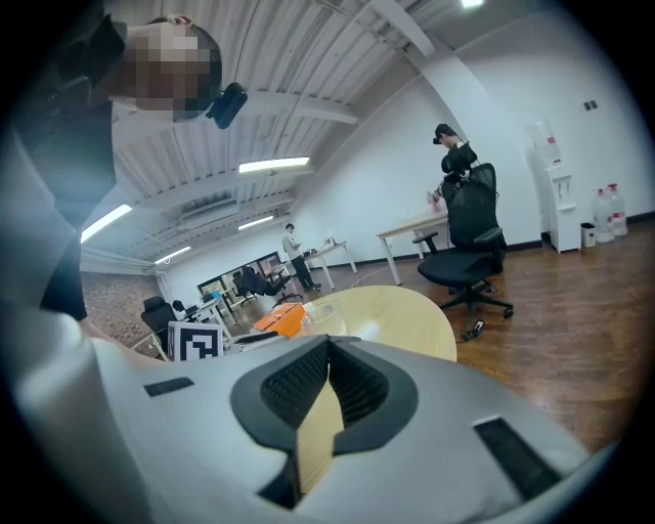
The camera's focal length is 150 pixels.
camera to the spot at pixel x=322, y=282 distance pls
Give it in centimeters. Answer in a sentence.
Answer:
That's 379 cm.
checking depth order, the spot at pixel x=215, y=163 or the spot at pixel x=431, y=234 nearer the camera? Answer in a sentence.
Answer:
The closer one is the spot at pixel x=431, y=234.
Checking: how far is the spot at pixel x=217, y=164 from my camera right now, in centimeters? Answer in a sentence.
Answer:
I'd say 217 cm.
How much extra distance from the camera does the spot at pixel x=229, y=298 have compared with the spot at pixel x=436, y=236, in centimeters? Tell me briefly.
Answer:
by 282 cm
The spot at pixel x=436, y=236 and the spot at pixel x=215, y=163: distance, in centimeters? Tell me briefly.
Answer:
Roughly 393 cm in a straight line.
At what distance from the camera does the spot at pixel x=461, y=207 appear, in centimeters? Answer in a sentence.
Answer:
That's 93 cm.
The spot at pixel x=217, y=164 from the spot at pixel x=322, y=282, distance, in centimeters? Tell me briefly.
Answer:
roughly 334 cm
